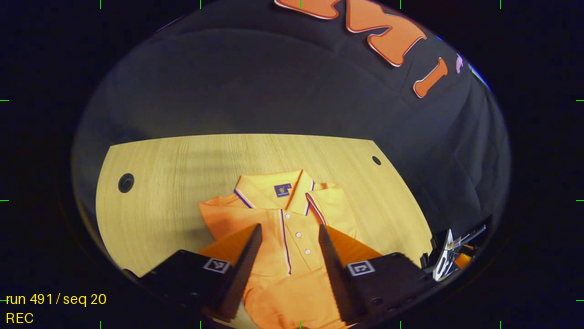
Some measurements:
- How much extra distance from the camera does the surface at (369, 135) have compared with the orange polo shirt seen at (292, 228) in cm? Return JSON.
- {"value_cm": 31.8}
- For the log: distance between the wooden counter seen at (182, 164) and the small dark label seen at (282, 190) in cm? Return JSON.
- {"value_cm": 25.3}
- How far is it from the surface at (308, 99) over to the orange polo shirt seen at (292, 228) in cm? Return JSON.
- {"value_cm": 34.2}
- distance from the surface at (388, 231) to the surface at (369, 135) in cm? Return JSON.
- {"value_cm": 46.5}
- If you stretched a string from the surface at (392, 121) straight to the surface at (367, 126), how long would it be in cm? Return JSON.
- {"value_cm": 13.6}
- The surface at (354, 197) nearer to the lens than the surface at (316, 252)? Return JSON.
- {"value": false}
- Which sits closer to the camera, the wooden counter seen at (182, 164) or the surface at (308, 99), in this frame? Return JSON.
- {"value": "wooden counter seen at (182, 164)"}
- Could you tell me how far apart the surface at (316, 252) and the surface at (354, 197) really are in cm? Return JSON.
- {"value_cm": 20.3}
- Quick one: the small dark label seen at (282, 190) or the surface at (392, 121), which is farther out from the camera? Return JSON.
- {"value": "surface at (392, 121)"}
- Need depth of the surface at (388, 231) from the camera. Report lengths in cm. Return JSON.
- {"value_cm": 31.8}
